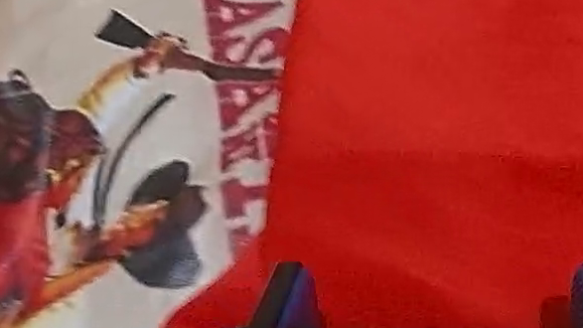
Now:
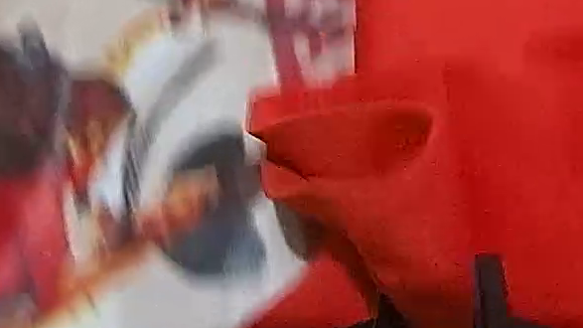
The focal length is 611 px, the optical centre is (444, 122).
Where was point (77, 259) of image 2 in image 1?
[56, 268]
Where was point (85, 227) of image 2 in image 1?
[63, 241]
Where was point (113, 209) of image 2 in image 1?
[85, 227]
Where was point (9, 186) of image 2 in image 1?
[2, 208]
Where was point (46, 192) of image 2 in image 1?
[32, 213]
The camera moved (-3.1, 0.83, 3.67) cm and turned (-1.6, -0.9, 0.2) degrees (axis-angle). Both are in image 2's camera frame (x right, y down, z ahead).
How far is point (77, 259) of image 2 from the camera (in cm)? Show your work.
Same point in image 1: (56, 268)
Lens distortion: too large to triangulate
Estimated depth ~ 16.4 cm
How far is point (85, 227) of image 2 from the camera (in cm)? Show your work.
Same point in image 1: (63, 241)
Lens distortion: too large to triangulate
Estimated depth ~ 16.9 cm
